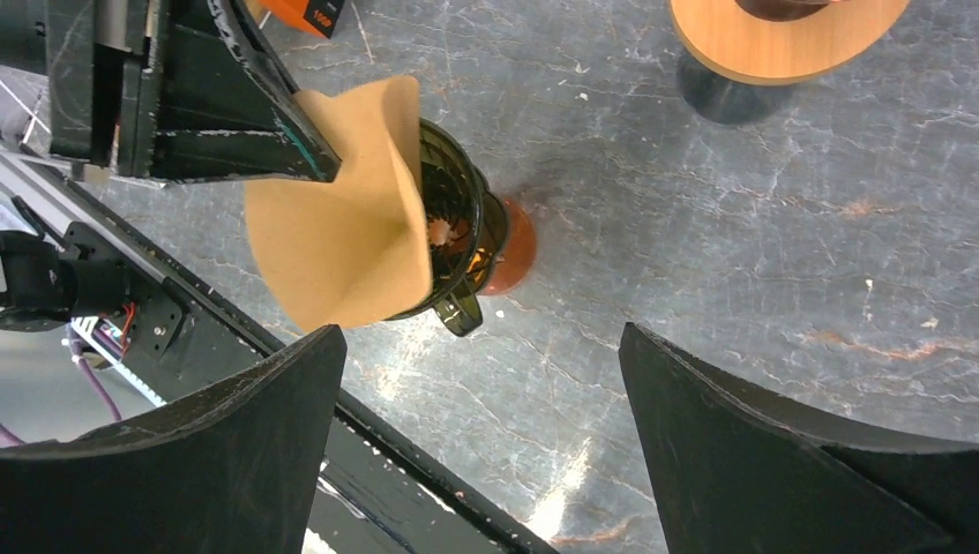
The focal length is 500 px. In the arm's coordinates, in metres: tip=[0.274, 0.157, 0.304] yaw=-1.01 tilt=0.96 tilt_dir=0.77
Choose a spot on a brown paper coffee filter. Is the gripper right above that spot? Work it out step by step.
Brown paper coffee filter: at (337, 233)
Going straight down, the gripper lands at: (578, 313)
Gap right in the image ≈ -0.090 m
Gap up in the image ≈ 0.042 m
Image right, in the arm's axes = (cos(yaw), sin(yaw)) = (cos(-1.01), sin(-1.01)) = (0.532, -0.847)
Image up, in the arm's axes = (-sin(yaw), cos(yaw)) = (0.847, 0.532)
Move = gap right × image right + gap up × image up = -0.090 × (0.532, -0.847) + 0.042 × (0.847, 0.532) = (-0.012, 0.099) m
Goal = tip + move = (0.274, 0.157) + (-0.012, 0.099) = (0.262, 0.256) m
Length of the move = √((-0.012)² + 0.099²) = 0.100 m
Lined up (within 0.02 m)? 0.100 ≥ 0.02, so no
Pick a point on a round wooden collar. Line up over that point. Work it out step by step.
Round wooden collar: at (763, 52)
Going straight down, the gripper lands at: (578, 313)
Gap right in the image ≈ 0.115 m
Gap up in the image ≈ 0.142 m
Image right, in the arm's axes = (cos(yaw), sin(yaw)) = (cos(-1.01), sin(-1.01)) = (0.532, -0.847)
Image up, in the arm's axes = (-sin(yaw), cos(yaw)) = (0.847, 0.532)
Move = gap right × image right + gap up × image up = 0.115 × (0.532, -0.847) + 0.142 × (0.847, 0.532) = (0.181, -0.022) m
Goal = tip + move = (0.274, 0.157) + (0.181, -0.022) = (0.455, 0.135) m
Length of the move = √(0.181² + (-0.022)²) = 0.182 m
Already lined up (within 0.02 m)? 0.182 ≥ 0.02, so no
